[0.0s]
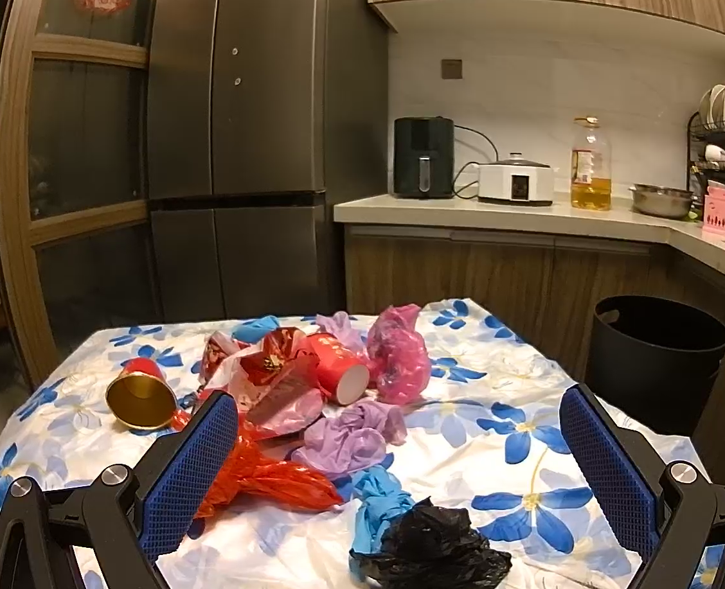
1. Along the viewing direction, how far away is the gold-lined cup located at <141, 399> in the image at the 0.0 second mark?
384 mm.
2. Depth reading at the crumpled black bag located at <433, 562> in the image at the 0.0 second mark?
206 mm.
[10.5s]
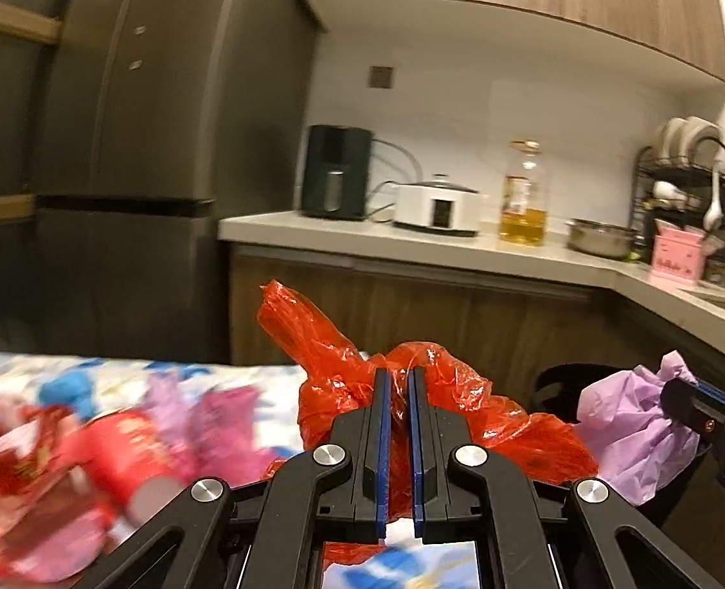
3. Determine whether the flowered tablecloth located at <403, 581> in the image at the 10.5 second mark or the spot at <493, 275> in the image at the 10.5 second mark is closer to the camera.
The flowered tablecloth located at <403, 581> in the image at the 10.5 second mark.
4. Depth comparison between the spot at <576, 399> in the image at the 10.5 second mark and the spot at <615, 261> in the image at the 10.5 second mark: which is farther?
The spot at <615, 261> in the image at the 10.5 second mark.
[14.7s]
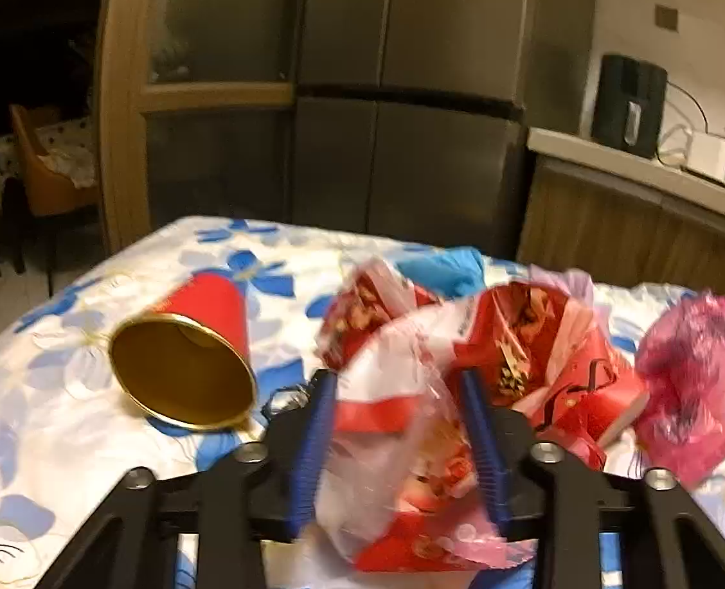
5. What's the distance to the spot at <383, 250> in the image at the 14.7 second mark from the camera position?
458 mm.
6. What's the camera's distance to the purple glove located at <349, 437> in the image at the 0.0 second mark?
337 mm.
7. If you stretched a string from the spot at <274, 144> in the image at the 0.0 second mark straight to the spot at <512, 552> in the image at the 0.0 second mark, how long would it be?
1065 mm.
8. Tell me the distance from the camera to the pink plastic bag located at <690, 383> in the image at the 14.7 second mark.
163 mm.
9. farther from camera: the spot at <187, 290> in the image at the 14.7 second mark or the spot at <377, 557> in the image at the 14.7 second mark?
The spot at <187, 290> in the image at the 14.7 second mark.
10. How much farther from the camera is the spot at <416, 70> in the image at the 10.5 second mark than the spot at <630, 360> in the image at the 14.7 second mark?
1019 mm.
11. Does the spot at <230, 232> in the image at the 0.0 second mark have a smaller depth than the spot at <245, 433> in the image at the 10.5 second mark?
Nope.
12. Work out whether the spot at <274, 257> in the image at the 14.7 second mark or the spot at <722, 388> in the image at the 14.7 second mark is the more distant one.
The spot at <274, 257> in the image at the 14.7 second mark.
